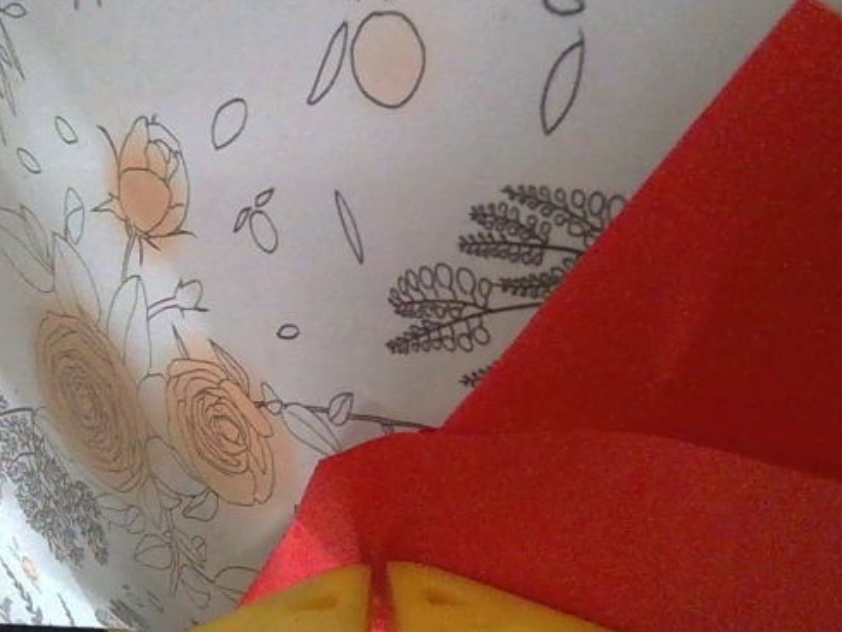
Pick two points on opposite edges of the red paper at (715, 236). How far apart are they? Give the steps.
Physical size ≈ 5.6 cm
Edge pixels: (599, 620), (781, 21)
Size in pixels = sqrt((781 - 599)^2 + (620 - 21)^2) = 626 px
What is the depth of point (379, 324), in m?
0.079
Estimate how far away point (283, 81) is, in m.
0.076
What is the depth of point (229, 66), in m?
0.081
